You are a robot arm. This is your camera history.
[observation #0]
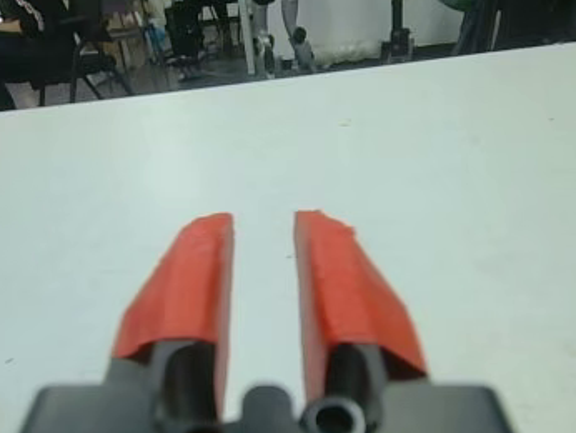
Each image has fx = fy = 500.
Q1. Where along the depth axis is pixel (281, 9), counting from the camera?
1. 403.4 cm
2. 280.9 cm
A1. 2

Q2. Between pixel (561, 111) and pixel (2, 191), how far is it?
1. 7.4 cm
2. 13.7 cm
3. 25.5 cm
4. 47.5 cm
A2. 4

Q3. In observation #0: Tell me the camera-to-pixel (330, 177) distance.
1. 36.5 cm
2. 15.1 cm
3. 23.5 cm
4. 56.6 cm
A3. 1

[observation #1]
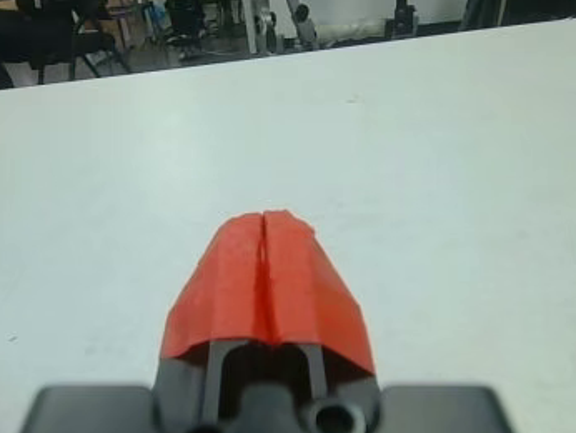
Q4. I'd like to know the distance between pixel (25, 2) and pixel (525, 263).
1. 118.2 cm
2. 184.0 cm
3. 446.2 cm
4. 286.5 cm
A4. 4

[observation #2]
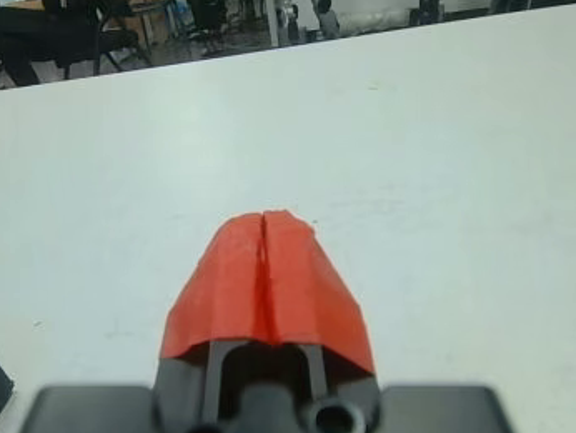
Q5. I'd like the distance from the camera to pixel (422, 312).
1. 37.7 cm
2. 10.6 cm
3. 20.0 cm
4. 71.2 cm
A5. 3

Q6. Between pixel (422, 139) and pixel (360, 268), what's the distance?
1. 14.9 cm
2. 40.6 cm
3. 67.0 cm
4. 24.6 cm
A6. 1

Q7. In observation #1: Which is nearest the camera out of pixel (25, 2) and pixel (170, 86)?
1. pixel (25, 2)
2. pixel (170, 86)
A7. 2

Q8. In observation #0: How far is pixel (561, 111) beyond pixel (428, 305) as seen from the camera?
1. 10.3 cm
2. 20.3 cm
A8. 2

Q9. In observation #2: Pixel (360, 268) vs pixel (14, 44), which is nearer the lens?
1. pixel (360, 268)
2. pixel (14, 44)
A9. 1

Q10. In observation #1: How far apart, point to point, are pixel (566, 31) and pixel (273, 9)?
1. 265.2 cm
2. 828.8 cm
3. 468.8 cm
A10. 1

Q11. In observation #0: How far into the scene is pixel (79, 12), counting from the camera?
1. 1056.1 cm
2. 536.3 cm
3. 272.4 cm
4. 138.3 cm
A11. 3

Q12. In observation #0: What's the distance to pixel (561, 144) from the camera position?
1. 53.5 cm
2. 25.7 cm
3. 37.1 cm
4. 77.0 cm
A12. 3

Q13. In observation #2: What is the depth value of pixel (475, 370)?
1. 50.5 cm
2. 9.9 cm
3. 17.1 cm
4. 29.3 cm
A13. 3

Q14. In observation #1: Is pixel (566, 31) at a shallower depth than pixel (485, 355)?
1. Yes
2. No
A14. 2

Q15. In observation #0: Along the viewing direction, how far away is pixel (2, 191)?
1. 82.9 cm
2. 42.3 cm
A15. 2

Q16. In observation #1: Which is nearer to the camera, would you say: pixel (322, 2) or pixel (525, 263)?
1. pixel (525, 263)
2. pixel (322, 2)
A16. 1

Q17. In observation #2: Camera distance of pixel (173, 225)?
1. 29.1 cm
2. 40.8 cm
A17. 1

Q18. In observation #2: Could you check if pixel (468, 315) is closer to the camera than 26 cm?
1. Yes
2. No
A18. 1

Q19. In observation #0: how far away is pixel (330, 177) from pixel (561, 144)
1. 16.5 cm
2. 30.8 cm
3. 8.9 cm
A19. 1

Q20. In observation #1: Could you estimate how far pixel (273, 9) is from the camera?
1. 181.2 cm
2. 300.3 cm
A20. 2

